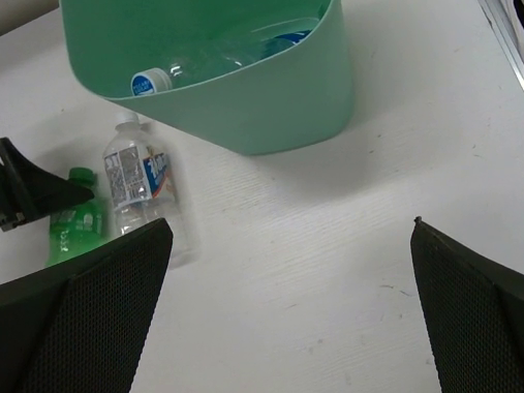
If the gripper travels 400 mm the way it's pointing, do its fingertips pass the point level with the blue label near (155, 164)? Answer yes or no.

Yes

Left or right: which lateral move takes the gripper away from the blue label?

right

